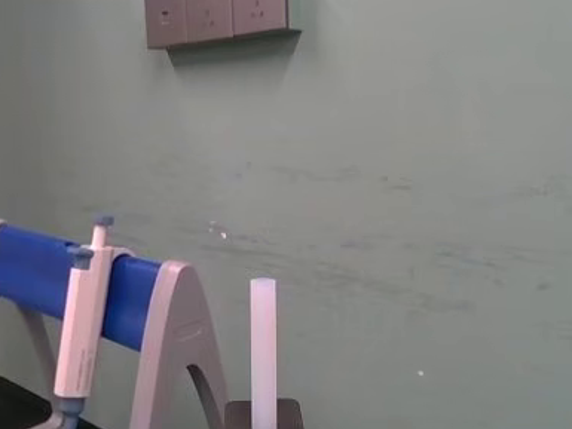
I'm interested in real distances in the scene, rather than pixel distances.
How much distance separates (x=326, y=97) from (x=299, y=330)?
32.6 centimetres

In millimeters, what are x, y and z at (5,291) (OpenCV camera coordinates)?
(-280, 77, 559)

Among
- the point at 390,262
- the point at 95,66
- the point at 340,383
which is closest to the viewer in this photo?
the point at 390,262

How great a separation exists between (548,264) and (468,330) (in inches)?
4.68

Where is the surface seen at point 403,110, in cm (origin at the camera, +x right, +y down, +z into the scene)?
(13.7, -12.3, 70.5)

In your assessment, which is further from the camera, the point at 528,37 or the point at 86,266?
the point at 528,37

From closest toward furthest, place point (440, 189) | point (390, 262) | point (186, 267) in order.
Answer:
point (186, 267), point (440, 189), point (390, 262)

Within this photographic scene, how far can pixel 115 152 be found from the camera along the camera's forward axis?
100.7 centimetres

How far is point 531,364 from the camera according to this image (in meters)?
0.666

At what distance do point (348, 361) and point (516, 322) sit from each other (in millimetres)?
227

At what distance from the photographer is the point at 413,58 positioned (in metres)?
0.689

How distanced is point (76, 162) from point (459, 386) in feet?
2.500

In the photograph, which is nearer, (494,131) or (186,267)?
(186,267)

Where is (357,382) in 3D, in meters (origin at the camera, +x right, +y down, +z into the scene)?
(0.093, 0.223, 0.794)

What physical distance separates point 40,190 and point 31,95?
0.194 metres

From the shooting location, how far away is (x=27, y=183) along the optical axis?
1.185 metres

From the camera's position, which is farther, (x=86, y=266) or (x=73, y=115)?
(x=73, y=115)

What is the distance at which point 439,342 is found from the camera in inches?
28.40

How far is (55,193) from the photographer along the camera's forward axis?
44.57 inches

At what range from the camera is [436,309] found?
71.8 cm

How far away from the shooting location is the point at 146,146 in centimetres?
95.9

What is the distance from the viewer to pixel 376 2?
703mm

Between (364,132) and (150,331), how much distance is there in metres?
0.412
